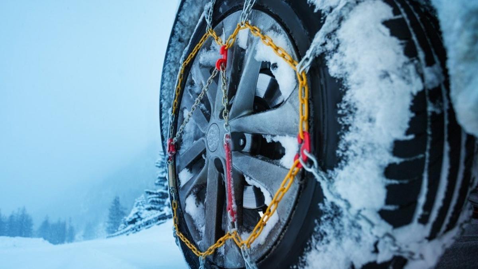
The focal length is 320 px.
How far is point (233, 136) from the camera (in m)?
0.717
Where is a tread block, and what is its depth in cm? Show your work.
Pixel: (405, 169)
Opposite edges: (384, 173), (424, 165)
Span in the image = sqrt((424 - 384)**2 + (173 - 165)**2) = 41 px
Physical span ~ 5.1 cm
Depth = focal length * physical span / span in the image = 320 * 5.1 / 41 = 39.8 cm
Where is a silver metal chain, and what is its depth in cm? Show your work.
Pixel: (347, 206)
Opposite edges: (299, 158), (416, 259)
Span in the image = sqrt((416 - 299)**2 + (259 - 158)**2) = 155 px
Physical span ~ 21.0 cm
Depth = focal length * physical span / span in the image = 320 * 21.0 / 155 = 43.4 cm
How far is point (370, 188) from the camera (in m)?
0.417
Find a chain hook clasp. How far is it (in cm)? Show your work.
Pixel: (303, 148)
Opposite edges: (299, 167), (306, 131)
Span in the image = sqrt((306 - 299)**2 + (167 - 131)**2) = 37 px
Physical span ~ 5.6 cm
Depth = focal length * physical span / span in the image = 320 * 5.6 / 37 = 48.4 cm
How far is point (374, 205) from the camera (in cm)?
41.3
